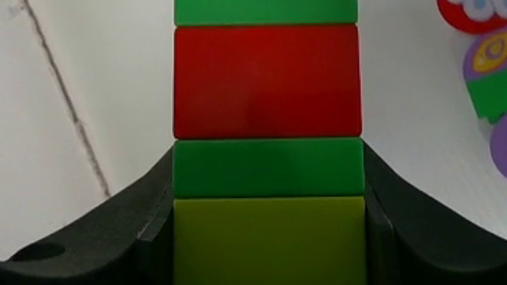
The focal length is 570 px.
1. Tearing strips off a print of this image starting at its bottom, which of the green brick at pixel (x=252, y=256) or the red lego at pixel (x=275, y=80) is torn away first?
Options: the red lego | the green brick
the green brick
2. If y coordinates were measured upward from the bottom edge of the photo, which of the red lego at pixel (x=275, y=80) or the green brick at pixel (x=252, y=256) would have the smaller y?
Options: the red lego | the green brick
the green brick
